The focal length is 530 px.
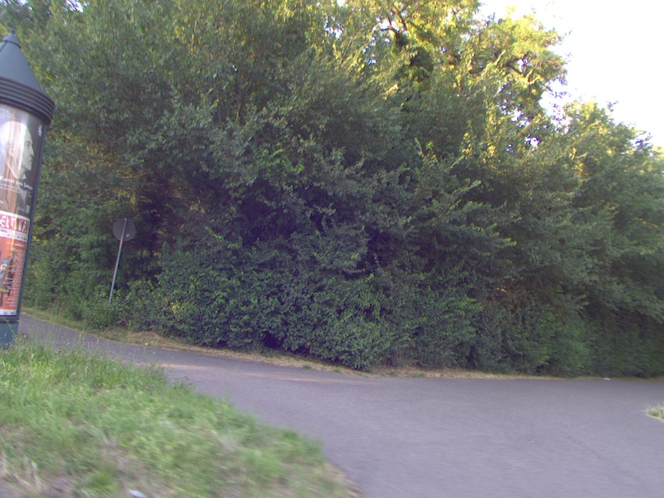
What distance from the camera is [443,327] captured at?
1473 cm

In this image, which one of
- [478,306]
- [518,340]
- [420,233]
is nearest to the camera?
[420,233]

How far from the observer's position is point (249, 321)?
12301 millimetres

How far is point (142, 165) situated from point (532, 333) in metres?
15.1

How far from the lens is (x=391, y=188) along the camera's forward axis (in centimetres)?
1326

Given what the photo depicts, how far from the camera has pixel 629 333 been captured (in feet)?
96.4

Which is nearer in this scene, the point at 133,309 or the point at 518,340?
the point at 133,309

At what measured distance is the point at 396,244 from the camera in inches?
583

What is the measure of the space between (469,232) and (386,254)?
2.00 m

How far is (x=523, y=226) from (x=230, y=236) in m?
7.82

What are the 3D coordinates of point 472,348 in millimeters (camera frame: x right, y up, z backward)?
(4654, -3226, -18414)

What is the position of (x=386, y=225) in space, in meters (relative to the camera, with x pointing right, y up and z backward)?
(1.15, 0.49, -11.99)

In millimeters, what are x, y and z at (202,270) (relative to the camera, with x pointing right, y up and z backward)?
(-3099, -479, -12513)

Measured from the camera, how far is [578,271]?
1815 centimetres

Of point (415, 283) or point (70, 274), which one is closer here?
point (415, 283)

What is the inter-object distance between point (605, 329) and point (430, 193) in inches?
702

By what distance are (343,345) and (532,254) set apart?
7.52 m

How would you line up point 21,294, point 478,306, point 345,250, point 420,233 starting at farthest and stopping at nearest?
point 478,306 > point 420,233 > point 345,250 > point 21,294

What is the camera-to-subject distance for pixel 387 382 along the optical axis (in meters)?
11.6

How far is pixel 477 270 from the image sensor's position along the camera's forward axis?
16.2 metres

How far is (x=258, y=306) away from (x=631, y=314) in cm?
2353

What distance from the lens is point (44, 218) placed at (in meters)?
17.1
